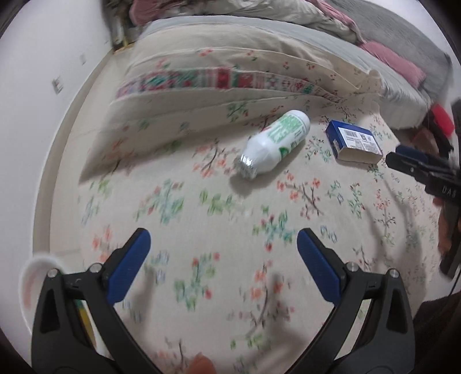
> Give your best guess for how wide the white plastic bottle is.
35 mm.
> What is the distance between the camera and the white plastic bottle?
165 mm.
